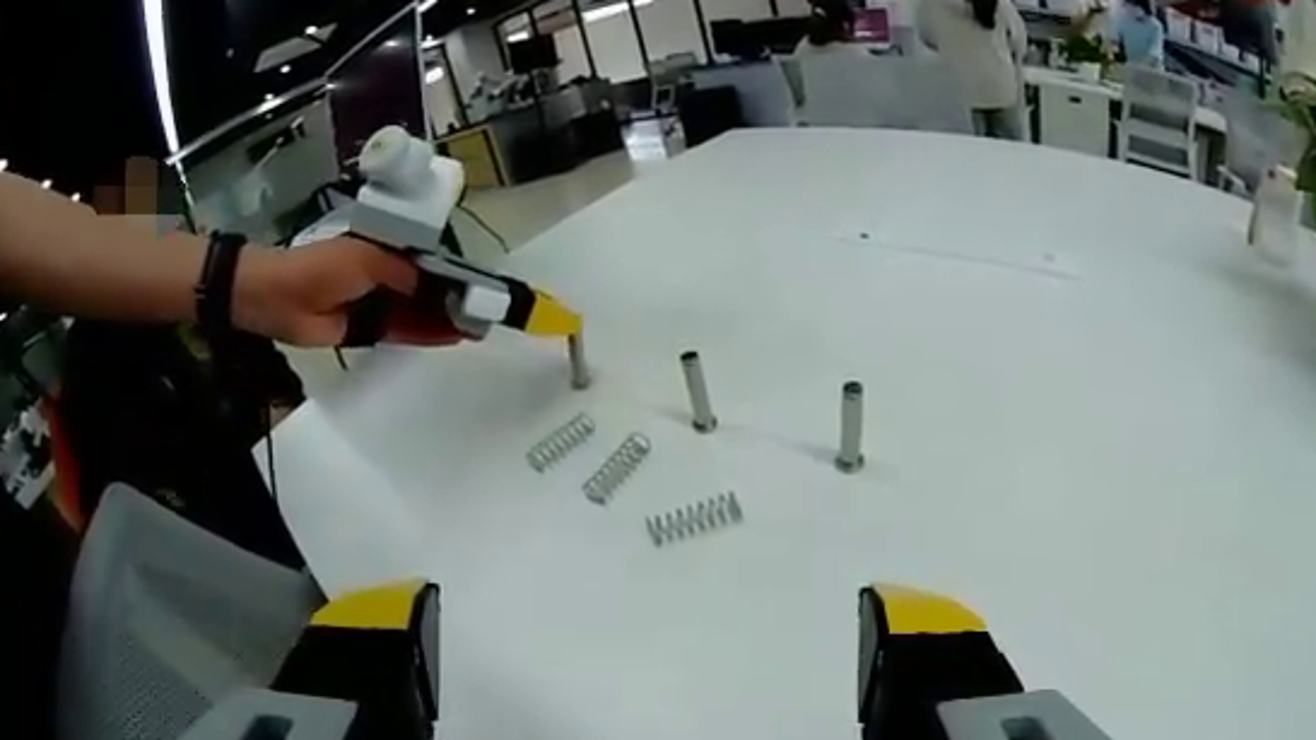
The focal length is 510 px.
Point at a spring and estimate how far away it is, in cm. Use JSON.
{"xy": [719, 512], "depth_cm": 27.9}
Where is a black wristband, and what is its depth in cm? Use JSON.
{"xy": [215, 290], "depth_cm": 23.3}
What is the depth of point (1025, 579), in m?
0.186
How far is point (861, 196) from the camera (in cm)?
62.3
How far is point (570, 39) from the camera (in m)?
5.003
